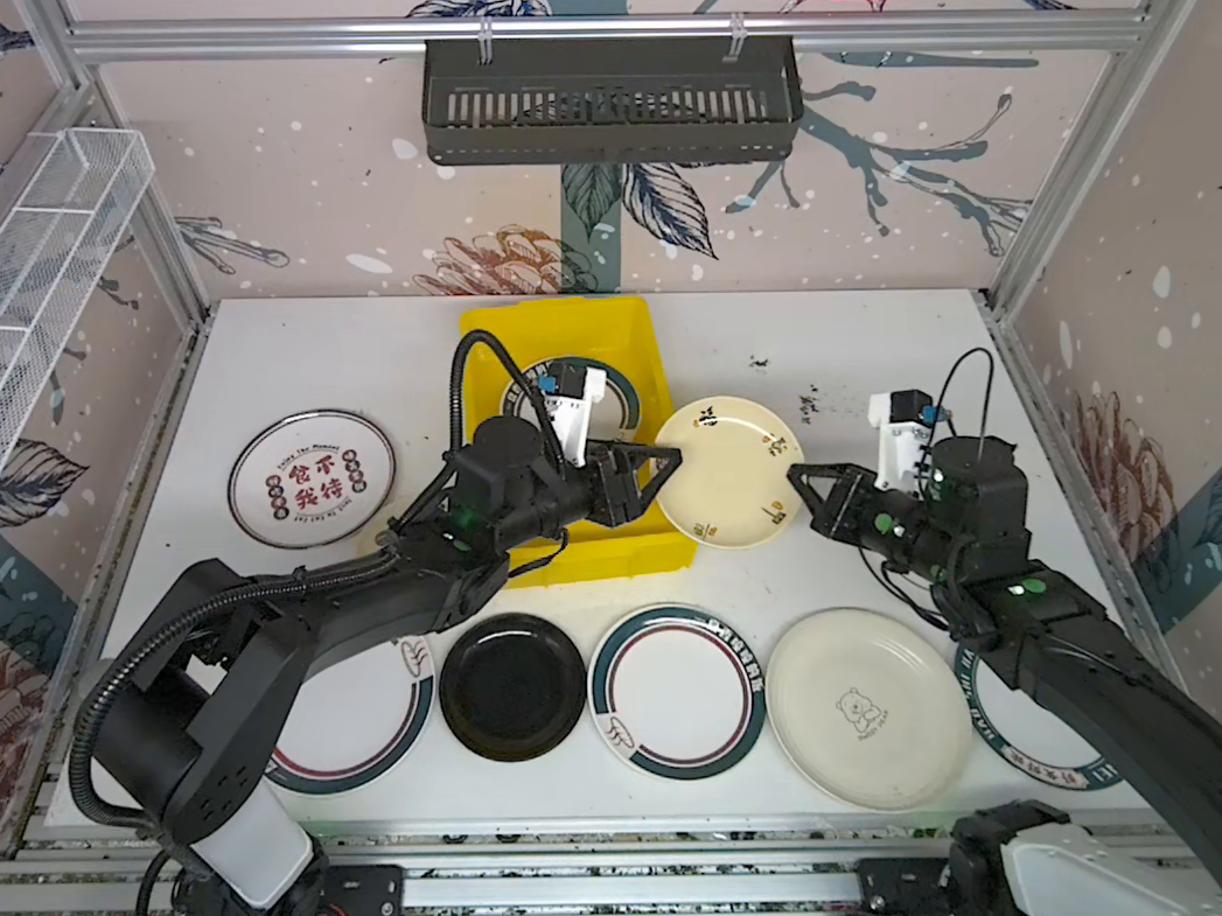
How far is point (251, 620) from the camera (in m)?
0.50
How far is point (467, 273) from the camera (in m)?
1.26
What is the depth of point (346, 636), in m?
0.55
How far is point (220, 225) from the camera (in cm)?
120.0
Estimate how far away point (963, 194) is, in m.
1.17
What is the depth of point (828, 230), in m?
1.22
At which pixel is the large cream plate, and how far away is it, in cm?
(870, 704), 86.3 cm
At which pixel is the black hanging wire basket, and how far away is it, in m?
(524, 99), 0.976 m
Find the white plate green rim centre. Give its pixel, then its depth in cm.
(676, 691), 86.5 cm
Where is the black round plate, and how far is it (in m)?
(512, 686), 0.865 m
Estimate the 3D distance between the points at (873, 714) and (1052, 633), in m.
0.33
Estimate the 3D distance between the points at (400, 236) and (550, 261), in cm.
22.0
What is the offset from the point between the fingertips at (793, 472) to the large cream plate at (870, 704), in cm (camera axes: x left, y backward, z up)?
-8.7, -3.1, -24.0
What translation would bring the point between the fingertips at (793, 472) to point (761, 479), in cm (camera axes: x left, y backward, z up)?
2.9, -0.9, -0.8
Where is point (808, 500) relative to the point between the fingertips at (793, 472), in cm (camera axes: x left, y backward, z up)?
-0.4, 3.7, -2.2
